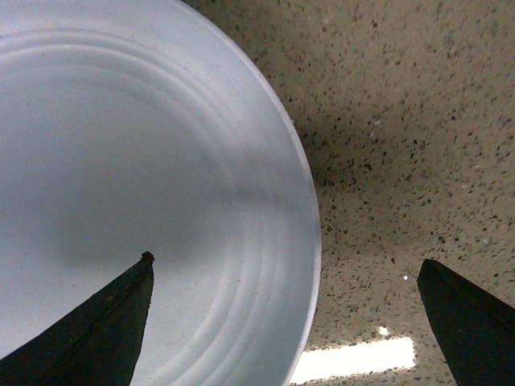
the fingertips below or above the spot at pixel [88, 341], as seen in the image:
above
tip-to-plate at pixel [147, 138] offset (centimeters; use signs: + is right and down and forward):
[-5.6, -2.2, +5.7]
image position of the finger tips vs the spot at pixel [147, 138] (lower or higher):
lower
